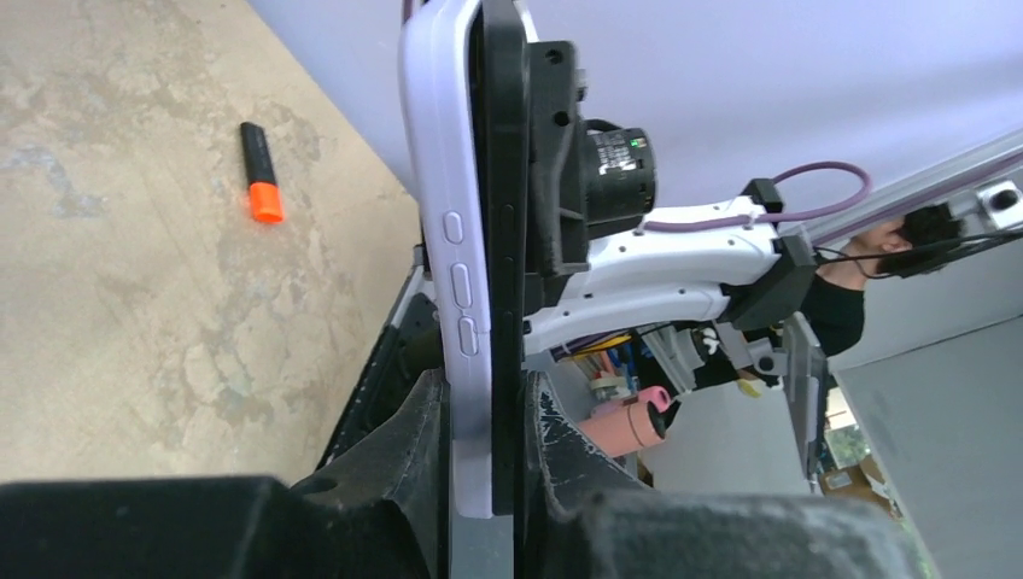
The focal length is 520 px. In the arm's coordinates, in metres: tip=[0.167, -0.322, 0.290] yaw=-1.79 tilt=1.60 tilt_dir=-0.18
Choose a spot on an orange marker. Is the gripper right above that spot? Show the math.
Orange marker: at (257, 175)
Spot straight below the gripper: (64, 575)
Offset right in the image: about -0.031 m (measured in the arm's xy plane; from this camera angle, the point appears right of the landing spot)
Offset up in the image: about 0.327 m
Image right, in the arm's axes = (cos(yaw), sin(yaw)) = (cos(-1.79), sin(-1.79)) = (-0.217, -0.976)
Image up, in the arm's axes = (-sin(yaw), cos(yaw)) = (0.976, -0.217)
Move = offset right * image right + offset up * image up = -0.031 * (-0.217, -0.976) + 0.327 * (0.976, -0.217) = (0.326, -0.041) m
Goal = tip + move = (0.167, -0.322) + (0.326, -0.041) = (0.493, -0.363) m
Distance to move = sqrt(0.326^2 + (-0.041)^2) = 0.329 m
Lined up (within 0.02 m)? 0.329 >= 0.02, so no
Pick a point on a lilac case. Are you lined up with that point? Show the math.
Lilac case: at (432, 181)
Spot straight below the gripper: (64, 575)
Offset right in the image: about -0.055 m (measured in the arm's xy plane; from this camera angle, the point appears right of the landing spot)
Offset up in the image: about 0.010 m
Image right, in the arm's axes = (cos(yaw), sin(yaw)) = (cos(-1.79), sin(-1.79)) = (-0.217, -0.976)
Image up, in the arm's axes = (-sin(yaw), cos(yaw)) = (0.976, -0.217)
Move = offset right * image right + offset up * image up = -0.055 * (-0.217, -0.976) + 0.010 * (0.976, -0.217) = (0.022, 0.052) m
Goal = tip + move = (0.167, -0.322) + (0.022, 0.052) = (0.189, -0.270) m
Distance to move = sqrt(0.022^2 + 0.052^2) = 0.056 m
Lined up (within 0.02 m)? 0.056 >= 0.02, so no
